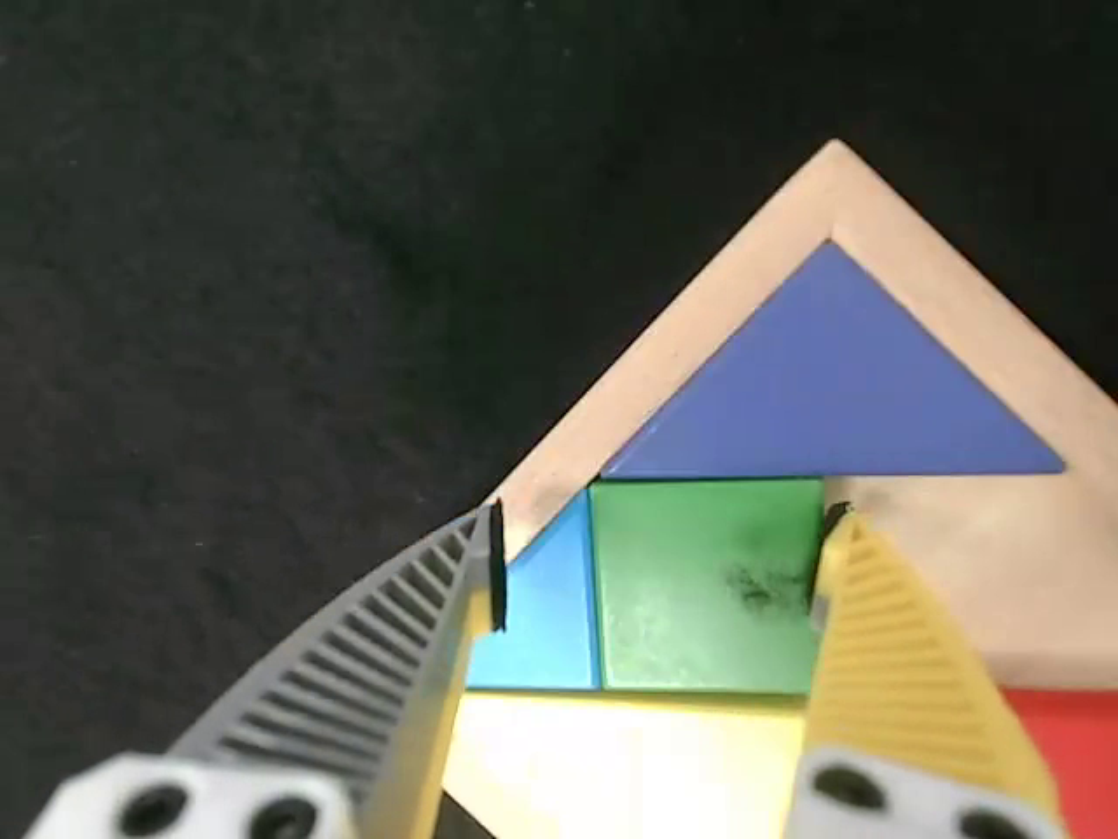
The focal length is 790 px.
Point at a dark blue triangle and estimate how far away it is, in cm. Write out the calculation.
Location: (821, 394)
Endpoints: (829, 243), (832, 474)
Size in the image = √((832 − 829)² + (474 − 243)²) = 231 px
Physical size ≈ 3.5 cm
Depth = focal length × physical size ÷ size in the image = 790 × 3.5 ÷ 231 = 12.0 cm
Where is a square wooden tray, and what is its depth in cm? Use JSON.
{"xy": [682, 346], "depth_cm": 12.1}
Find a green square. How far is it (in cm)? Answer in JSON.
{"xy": [708, 586], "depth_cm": 12.8}
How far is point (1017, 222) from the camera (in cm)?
11.1
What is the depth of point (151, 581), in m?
0.150
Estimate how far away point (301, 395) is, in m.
0.136
